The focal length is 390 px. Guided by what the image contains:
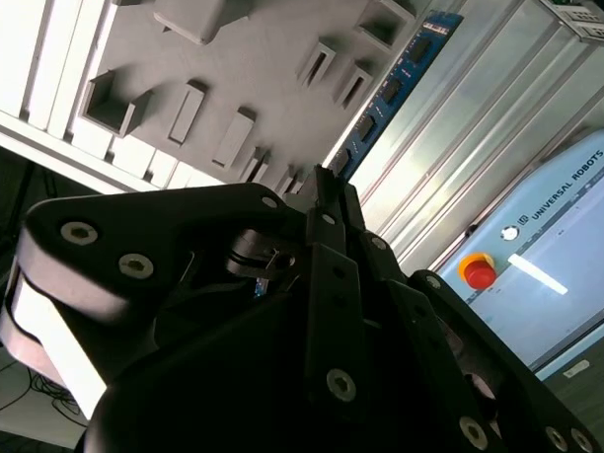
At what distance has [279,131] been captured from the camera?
1.166 ft

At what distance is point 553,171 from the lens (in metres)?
0.348

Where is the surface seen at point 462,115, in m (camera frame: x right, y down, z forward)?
(0.146, -0.101, 0.354)

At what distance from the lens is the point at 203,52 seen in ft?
1.048

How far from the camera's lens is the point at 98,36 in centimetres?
31.8

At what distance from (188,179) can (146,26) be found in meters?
0.139

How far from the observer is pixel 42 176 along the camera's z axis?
114.6 cm

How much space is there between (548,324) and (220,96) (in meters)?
0.440

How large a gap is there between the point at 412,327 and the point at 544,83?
344 millimetres

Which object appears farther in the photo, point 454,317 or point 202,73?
point 202,73

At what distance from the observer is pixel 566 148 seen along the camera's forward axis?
1.133ft

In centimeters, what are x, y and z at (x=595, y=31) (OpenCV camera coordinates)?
(21.3, -14.2, 27.9)

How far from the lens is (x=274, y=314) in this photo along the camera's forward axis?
0.084m

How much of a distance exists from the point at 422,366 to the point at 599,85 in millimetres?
383

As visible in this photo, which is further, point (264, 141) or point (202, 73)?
point (264, 141)

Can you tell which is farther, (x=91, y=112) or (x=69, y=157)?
(x=69, y=157)

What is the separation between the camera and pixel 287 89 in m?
0.336

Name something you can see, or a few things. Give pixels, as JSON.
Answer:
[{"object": "ram", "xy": [392, 88]}]
